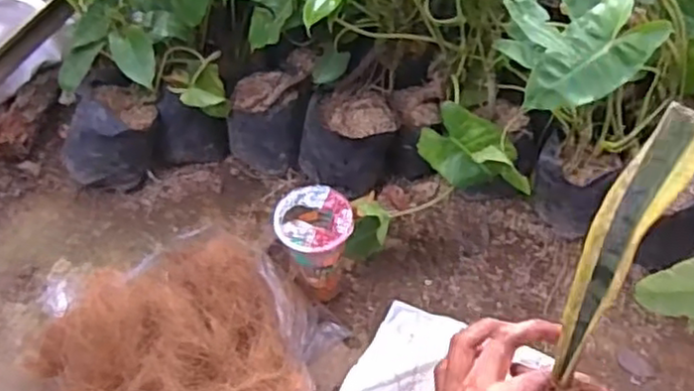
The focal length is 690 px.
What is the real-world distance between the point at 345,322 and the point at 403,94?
329 mm

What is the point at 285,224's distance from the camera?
2.668 feet

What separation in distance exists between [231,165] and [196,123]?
85mm

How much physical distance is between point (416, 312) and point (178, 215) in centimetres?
39.1

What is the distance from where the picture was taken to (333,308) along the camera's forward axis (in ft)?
2.992

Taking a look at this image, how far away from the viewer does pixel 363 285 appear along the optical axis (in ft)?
3.067

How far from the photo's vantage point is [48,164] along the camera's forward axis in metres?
1.095

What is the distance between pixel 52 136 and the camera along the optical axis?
3.634 feet

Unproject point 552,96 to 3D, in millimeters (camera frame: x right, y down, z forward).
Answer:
(229, -110, 771)

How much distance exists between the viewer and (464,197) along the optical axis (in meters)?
1.014

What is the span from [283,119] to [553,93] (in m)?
0.381

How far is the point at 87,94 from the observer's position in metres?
0.981

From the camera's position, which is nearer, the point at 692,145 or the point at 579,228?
the point at 692,145

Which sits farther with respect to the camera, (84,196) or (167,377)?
(84,196)

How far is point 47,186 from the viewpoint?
104.8 centimetres

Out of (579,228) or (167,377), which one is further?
(579,228)

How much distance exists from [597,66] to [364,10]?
1.019 ft

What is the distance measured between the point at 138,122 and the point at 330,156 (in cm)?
28.3

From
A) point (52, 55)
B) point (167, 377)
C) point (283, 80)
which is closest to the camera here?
point (167, 377)

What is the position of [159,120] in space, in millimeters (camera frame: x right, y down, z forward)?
(-273, -109, 1007)

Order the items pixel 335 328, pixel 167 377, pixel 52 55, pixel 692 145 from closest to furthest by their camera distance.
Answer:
pixel 692 145 < pixel 167 377 < pixel 335 328 < pixel 52 55

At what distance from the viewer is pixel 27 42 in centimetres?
108.1

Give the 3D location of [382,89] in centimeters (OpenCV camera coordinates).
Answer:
(4.9, -14.6, 95.8)
